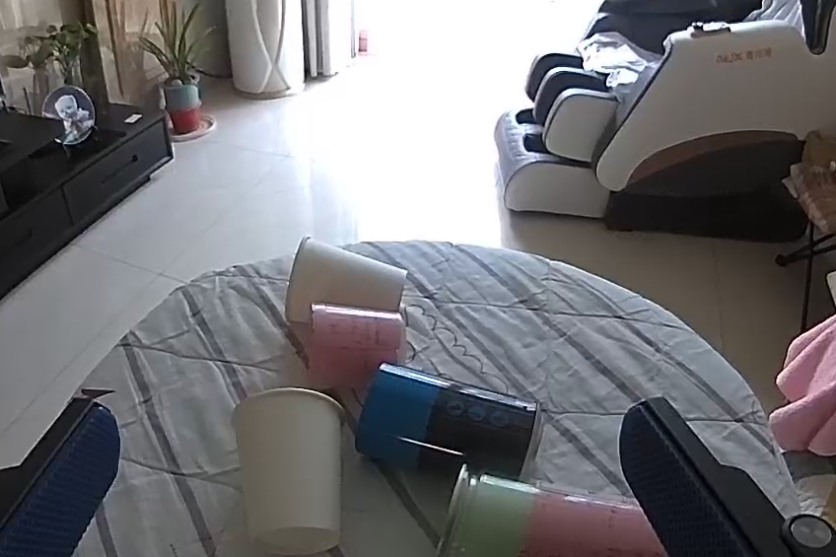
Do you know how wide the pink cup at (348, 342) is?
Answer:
6.6 centimeters
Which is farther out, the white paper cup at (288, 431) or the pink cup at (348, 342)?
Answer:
the pink cup
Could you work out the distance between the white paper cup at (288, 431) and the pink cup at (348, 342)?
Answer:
8.9 centimeters
